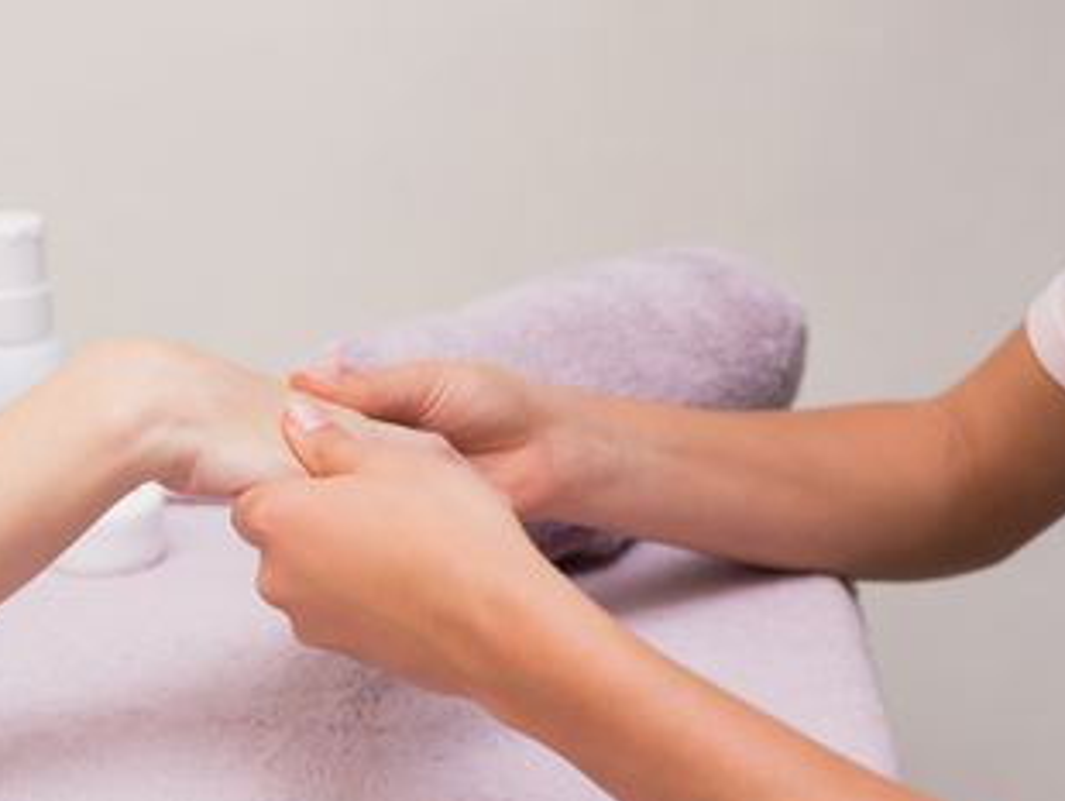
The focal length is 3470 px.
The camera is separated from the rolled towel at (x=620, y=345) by 147 cm.
